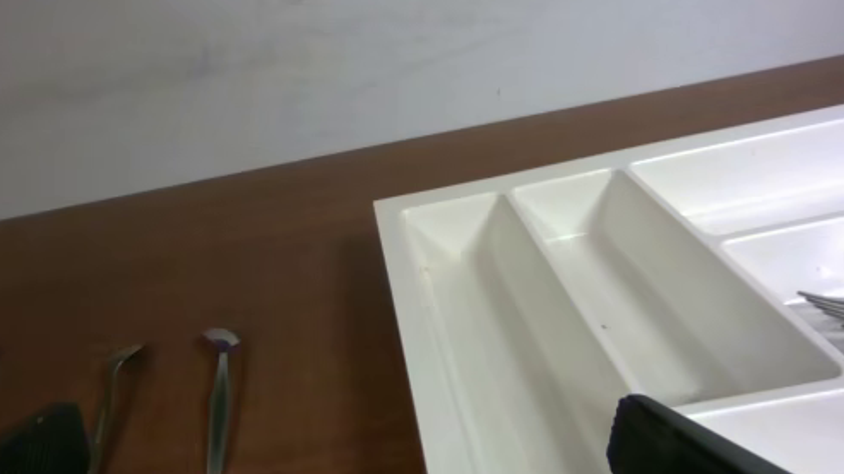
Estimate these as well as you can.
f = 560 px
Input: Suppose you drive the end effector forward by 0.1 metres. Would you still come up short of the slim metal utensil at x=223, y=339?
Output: yep
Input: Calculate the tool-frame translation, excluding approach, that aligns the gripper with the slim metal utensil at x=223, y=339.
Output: The gripper should go 0.091 metres left and 0.166 metres down.
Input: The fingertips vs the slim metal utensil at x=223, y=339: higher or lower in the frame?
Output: In the frame, the fingertips appear lower than the slim metal utensil at x=223, y=339.
